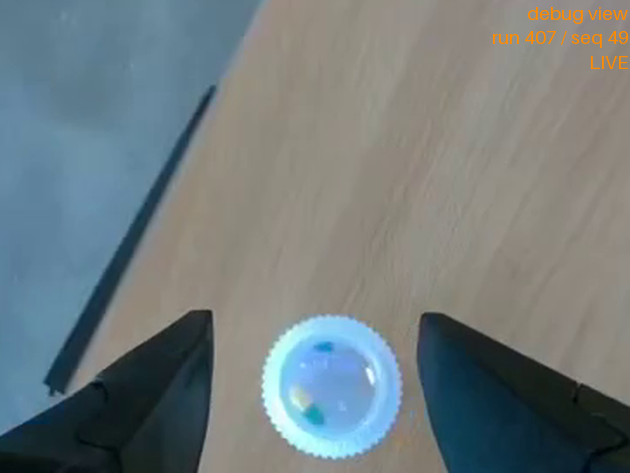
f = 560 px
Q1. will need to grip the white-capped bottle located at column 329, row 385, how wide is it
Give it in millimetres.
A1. 45 millimetres.

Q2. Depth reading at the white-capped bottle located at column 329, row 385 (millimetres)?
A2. 182 millimetres.

